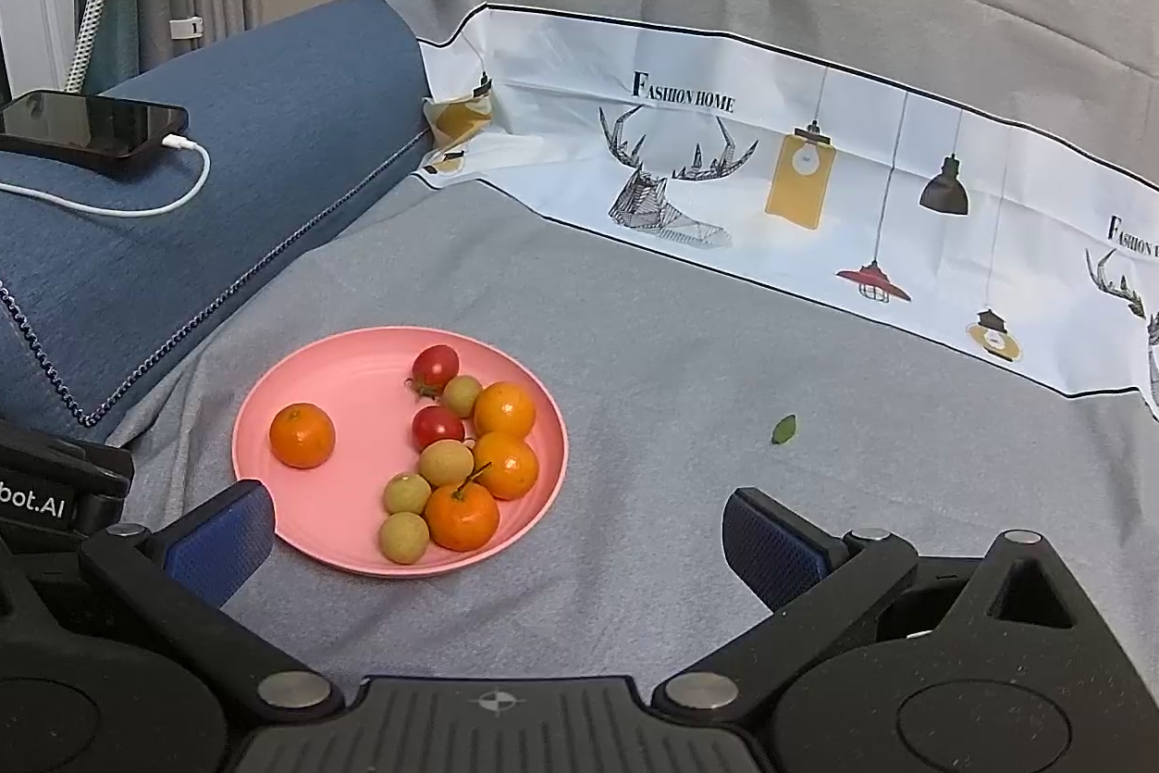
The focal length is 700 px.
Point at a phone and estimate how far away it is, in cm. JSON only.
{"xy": [107, 134], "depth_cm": 38.4}
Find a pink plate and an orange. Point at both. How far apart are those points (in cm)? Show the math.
Pink plate: at (328, 510), depth ≈ 37.6 cm
Orange: at (302, 435), depth ≈ 38.6 cm
Offset in the image plane ≈ 4.5 cm
Depth offset = 38.6 - 37.6 = 1.0 cm
Distance = √(offset in the image plane² + depth offset²) = √(4.5² + 1.0²) = 4.6 cm
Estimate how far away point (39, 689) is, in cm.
4.9
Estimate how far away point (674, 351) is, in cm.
51.9
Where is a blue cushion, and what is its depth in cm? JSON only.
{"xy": [61, 310], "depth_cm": 33.3}
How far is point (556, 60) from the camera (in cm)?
74.1
